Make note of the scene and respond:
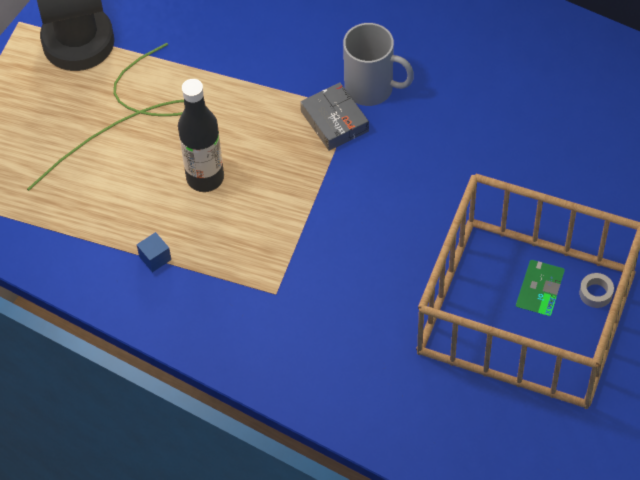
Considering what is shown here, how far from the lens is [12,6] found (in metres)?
3.18

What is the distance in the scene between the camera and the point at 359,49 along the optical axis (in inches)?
110.99

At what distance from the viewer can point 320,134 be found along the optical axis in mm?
2779

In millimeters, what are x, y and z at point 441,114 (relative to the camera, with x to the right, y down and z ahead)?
(193, -200, 2814)

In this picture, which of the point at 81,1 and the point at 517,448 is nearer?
the point at 517,448

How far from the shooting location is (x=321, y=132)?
9.084ft

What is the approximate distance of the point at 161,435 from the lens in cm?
240.0

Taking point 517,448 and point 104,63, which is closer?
point 517,448

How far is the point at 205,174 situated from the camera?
2.70 meters

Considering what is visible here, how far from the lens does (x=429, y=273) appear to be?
2659mm

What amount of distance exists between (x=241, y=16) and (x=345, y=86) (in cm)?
23.6

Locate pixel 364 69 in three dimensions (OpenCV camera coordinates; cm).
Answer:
(6.9, -26.5, 274.6)

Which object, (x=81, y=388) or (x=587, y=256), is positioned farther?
(x=587, y=256)

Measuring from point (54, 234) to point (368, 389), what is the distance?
1.804 feet

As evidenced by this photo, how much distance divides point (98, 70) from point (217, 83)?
197 mm

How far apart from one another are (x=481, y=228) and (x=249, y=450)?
61.1 centimetres

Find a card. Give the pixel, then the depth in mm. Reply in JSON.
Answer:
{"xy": [540, 287], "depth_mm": 2640}

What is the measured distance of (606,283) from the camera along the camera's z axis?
2.62 m
